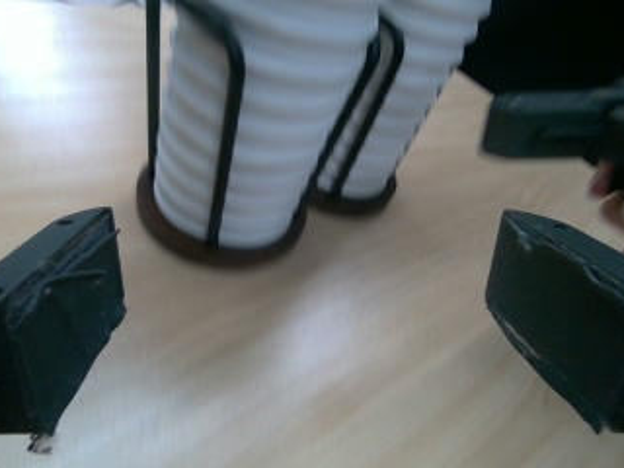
the surface at x=71, y=201 observed depth: 23.0 cm
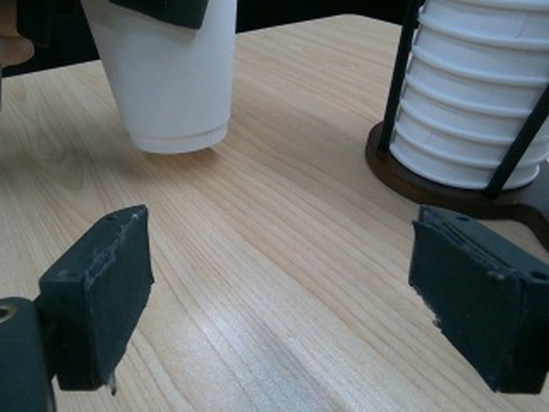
the surface at x=412, y=86 observed depth: 20.4 cm
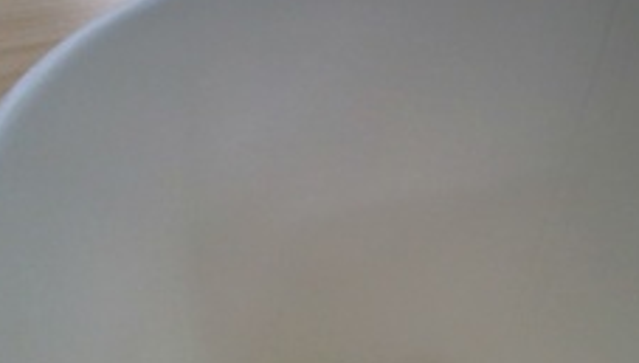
the surface at x=609, y=139 observed depth: 8.6 cm
